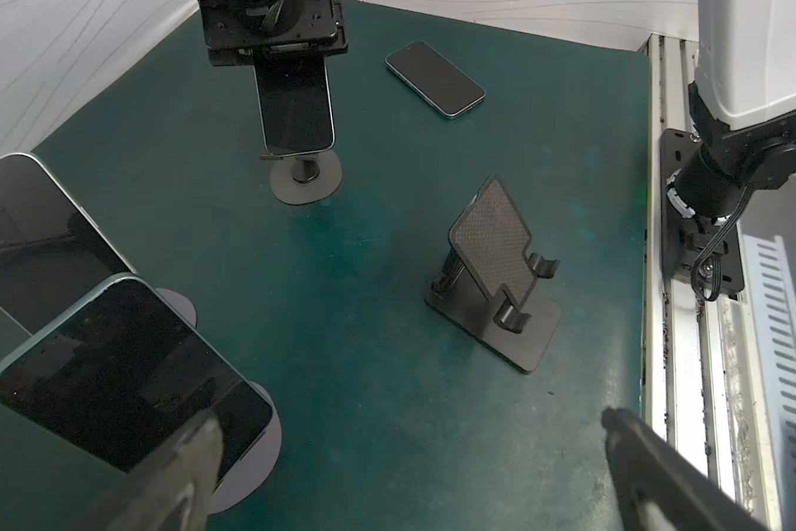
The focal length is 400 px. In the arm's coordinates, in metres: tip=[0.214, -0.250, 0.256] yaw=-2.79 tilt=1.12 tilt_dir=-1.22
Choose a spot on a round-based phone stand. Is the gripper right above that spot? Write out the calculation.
Round-based phone stand: pixel (303, 176)
Spot straight below the gripper: (416, 498)
Error right in the picture ~ -0.127 m
Error up in the picture ~ 0.285 m
Picture right, in the arm's axes = (cos(yaw), sin(yaw)) = (cos(-2.79), sin(-2.79)) = (-0.939, -0.344)
Picture up, in the arm's axes = (-sin(yaw), cos(yaw)) = (0.344, -0.939)
Move = error right * picture right + error up * picture up = -0.127 * (-0.939, -0.344) + 0.285 * (0.344, -0.939) = (0.217, -0.224) m
Goal = tip + move = (0.214, -0.250) + (0.217, -0.224) = (0.431, -0.474) m
Distance to move = sqrt(0.217**2 + (-0.224)**2) = 0.312 m
Lined up (within 0.02 m)? 0.312 >= 0.02, so no
